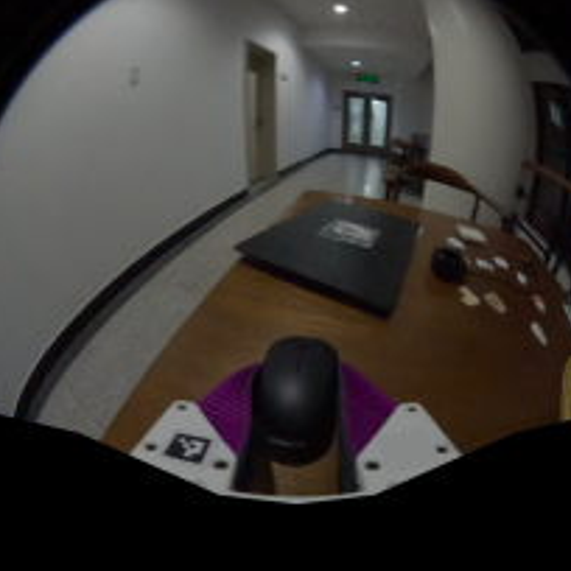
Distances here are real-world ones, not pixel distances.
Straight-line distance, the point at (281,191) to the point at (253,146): 0.86 metres.
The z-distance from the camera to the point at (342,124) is 5.54 metres.
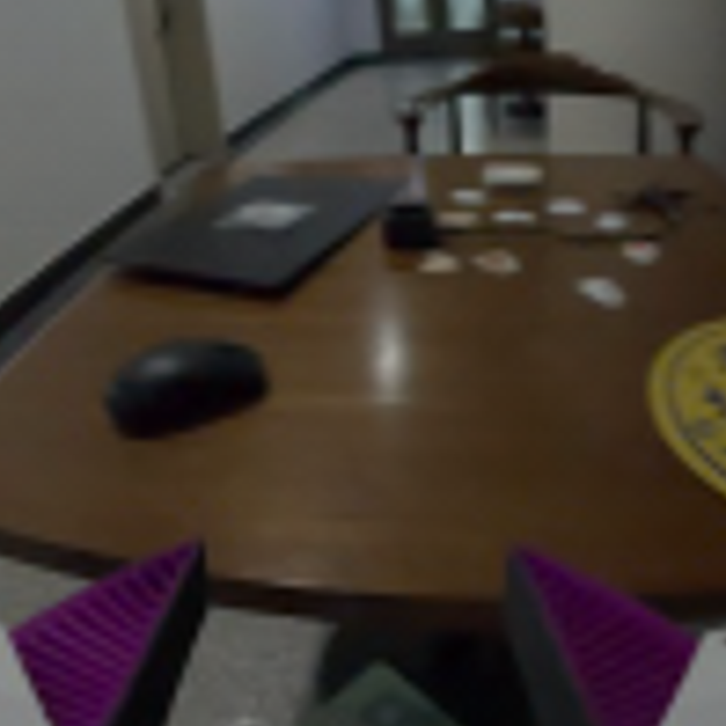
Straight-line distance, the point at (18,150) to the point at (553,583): 2.49 metres.
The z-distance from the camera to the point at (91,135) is 2.51 metres.
